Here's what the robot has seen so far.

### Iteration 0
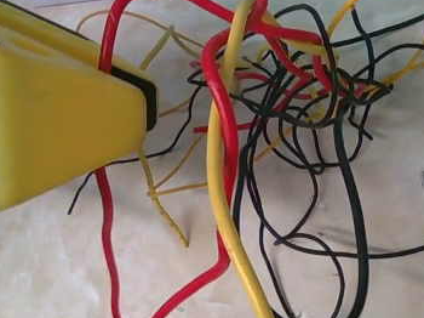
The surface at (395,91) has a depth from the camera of 221 millimetres.
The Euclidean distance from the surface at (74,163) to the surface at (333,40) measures 194 millimetres.
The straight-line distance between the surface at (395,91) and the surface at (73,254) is 214 millimetres.
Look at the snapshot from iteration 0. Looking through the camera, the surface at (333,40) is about 264 millimetres away.

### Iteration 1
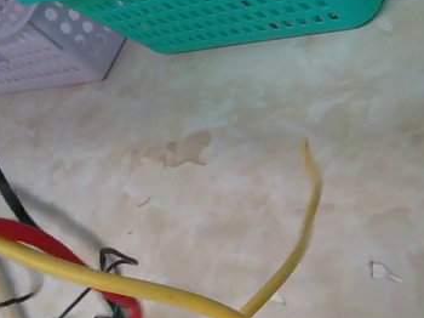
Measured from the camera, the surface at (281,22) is 290 millimetres away.
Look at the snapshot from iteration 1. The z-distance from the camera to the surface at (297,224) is 236 millimetres.
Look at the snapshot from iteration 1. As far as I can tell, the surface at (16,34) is 396 millimetres from the camera.

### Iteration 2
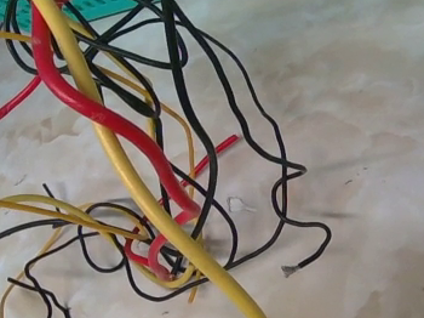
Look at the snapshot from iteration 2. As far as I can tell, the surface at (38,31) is 87 millimetres from the camera.

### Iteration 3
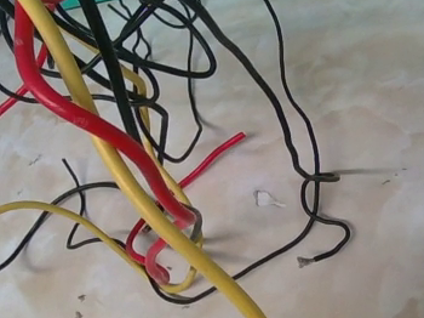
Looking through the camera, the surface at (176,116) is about 256 millimetres away.
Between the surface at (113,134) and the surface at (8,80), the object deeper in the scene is the surface at (8,80).
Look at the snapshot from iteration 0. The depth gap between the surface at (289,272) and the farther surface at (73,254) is 99 millimetres.
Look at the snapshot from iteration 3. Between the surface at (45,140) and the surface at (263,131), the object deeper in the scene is the surface at (45,140).
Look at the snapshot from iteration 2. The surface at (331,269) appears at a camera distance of 171 millimetres.
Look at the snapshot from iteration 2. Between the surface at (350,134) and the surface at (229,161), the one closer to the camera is the surface at (350,134).
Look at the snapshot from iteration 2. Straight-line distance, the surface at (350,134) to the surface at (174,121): 102 millimetres.
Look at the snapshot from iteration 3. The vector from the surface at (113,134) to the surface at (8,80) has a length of 324 millimetres.
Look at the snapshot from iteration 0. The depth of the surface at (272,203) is 232 millimetres.
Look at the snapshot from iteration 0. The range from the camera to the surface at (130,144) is 122 millimetres.
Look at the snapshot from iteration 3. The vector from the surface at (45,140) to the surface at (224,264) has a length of 167 millimetres.
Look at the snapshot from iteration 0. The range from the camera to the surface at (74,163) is 111 millimetres.
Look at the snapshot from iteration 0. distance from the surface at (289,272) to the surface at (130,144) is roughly 114 millimetres
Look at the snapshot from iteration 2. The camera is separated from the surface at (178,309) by 202 millimetres.
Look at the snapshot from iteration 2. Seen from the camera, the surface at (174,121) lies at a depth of 260 millimetres.
